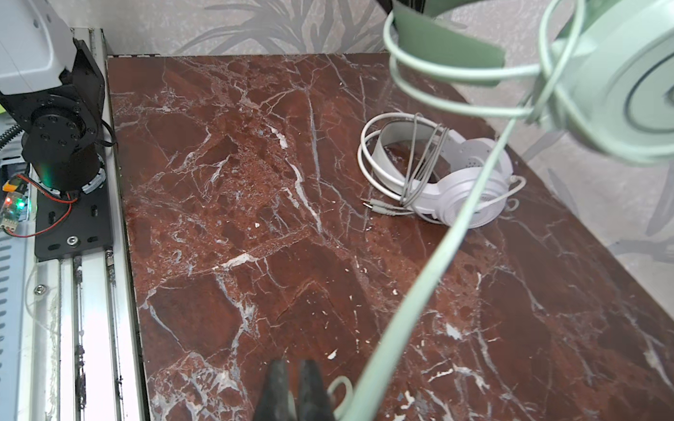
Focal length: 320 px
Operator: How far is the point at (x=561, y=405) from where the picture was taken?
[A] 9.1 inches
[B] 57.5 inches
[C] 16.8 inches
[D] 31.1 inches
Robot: C
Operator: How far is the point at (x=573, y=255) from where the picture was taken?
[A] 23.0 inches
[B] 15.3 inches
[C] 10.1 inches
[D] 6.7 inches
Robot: A
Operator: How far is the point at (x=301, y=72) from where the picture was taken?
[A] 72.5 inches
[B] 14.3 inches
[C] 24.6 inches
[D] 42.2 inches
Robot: C
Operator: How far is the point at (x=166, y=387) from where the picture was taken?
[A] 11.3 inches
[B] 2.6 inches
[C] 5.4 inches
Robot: A
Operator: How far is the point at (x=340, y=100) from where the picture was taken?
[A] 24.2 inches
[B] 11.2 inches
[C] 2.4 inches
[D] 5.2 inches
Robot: A
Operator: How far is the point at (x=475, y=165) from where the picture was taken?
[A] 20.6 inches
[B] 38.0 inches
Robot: A
